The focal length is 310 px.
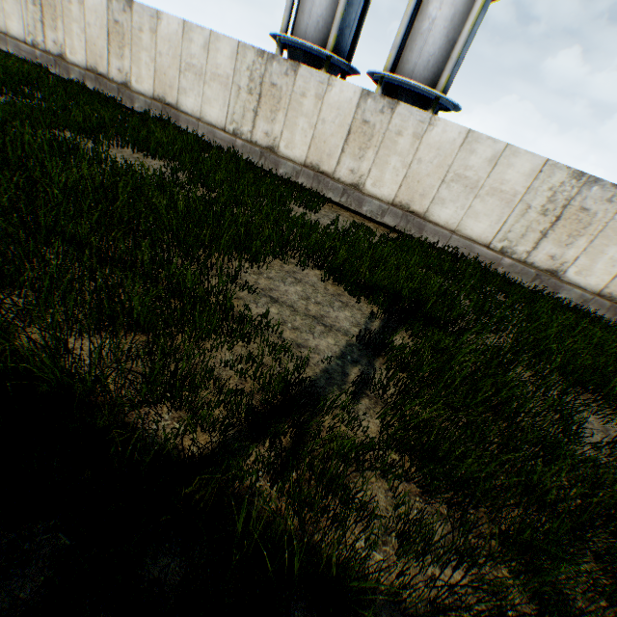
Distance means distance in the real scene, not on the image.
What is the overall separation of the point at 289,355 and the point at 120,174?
513 centimetres

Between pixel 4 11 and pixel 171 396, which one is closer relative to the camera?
pixel 171 396

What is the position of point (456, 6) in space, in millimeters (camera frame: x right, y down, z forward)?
(6270, -12805, 13070)

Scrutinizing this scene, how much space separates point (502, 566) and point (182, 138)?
13.2 metres

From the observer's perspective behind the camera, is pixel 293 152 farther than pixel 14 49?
No

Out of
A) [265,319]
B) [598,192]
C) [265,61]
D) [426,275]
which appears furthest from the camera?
[265,61]

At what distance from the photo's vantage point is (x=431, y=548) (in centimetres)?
267

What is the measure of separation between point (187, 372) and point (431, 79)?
57.4 feet

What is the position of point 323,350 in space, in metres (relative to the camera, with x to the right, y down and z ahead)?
(0.21, 0.60, 4.41)

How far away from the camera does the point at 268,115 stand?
11.6 meters

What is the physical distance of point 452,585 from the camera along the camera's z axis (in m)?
2.23

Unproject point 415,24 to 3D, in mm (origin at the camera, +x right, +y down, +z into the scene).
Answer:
(4826, -12863, 13977)

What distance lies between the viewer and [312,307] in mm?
5293

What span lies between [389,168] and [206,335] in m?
9.73

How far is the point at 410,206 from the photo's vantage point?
1110cm

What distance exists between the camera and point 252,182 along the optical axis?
31.2 ft

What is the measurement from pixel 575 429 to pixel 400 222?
8513 millimetres

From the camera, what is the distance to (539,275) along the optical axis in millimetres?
10453

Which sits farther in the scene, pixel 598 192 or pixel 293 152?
pixel 293 152

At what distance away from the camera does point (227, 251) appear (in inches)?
228

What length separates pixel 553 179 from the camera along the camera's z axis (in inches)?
368

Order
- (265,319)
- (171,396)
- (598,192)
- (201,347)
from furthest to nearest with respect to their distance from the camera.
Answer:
(598,192)
(265,319)
(201,347)
(171,396)

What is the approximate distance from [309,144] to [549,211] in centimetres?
834
